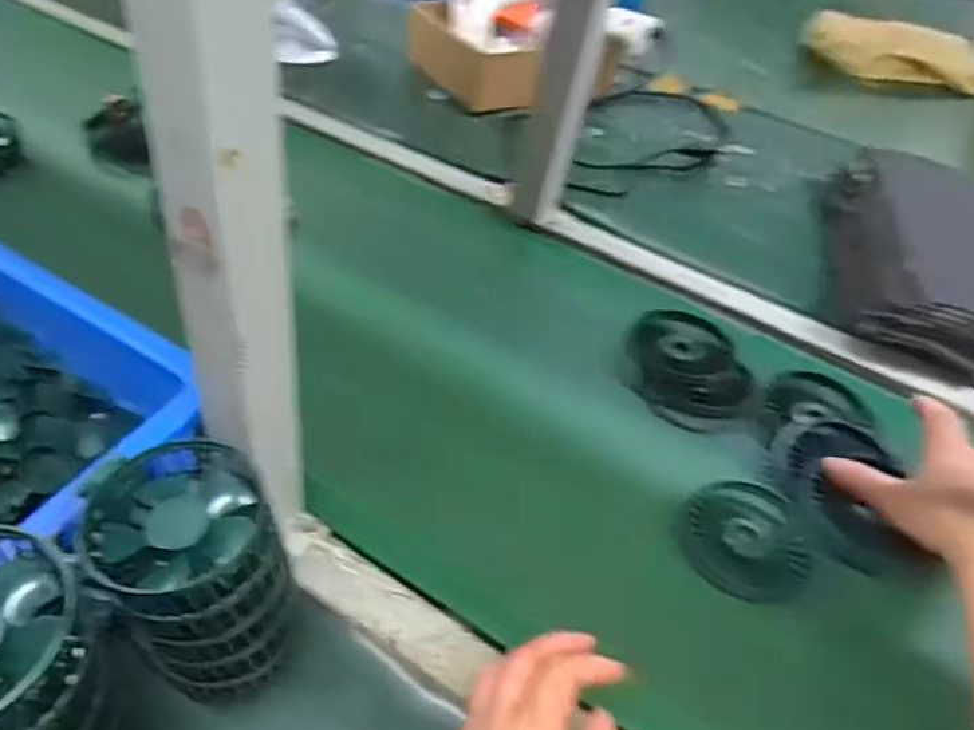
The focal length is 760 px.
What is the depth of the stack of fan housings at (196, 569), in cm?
40.8
